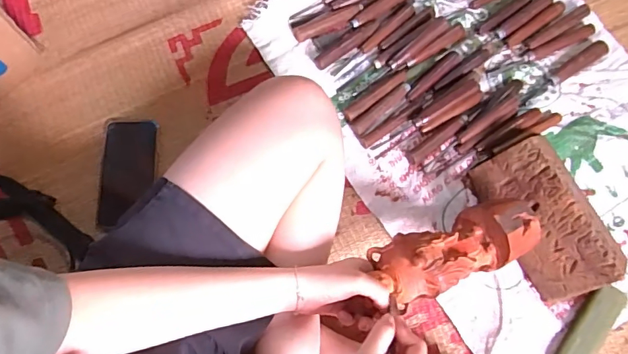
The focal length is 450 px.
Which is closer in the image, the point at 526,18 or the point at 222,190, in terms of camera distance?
the point at 222,190

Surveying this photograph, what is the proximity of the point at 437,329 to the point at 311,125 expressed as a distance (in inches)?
12.99

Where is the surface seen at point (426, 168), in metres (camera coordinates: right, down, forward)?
(0.163, -0.013, 0.656)

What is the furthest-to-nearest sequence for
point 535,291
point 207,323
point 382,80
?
point 382,80 > point 535,291 > point 207,323

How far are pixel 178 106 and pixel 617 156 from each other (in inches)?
25.59

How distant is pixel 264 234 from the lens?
48.7 cm

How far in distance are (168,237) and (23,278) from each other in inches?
5.37

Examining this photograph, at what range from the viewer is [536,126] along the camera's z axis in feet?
2.161

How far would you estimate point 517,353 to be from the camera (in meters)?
0.586

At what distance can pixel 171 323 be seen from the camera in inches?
16.27

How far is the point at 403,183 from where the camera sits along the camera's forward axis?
654 mm

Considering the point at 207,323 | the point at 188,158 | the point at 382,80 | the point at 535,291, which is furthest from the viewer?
the point at 382,80

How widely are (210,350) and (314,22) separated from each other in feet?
1.634

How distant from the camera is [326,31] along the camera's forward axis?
0.708 meters

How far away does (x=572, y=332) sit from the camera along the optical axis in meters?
0.579

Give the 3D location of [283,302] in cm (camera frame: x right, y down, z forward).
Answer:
(-3.1, 12.9, 46.2)

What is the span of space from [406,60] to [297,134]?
0.906 ft

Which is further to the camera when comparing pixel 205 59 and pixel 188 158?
pixel 205 59

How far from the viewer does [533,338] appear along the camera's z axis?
1.951 ft

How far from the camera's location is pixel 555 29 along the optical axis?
2.295ft

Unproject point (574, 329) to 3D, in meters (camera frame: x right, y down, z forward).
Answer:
(0.334, 0.196, 0.579)

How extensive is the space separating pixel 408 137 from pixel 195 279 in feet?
1.250

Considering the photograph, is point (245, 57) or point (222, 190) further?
point (245, 57)
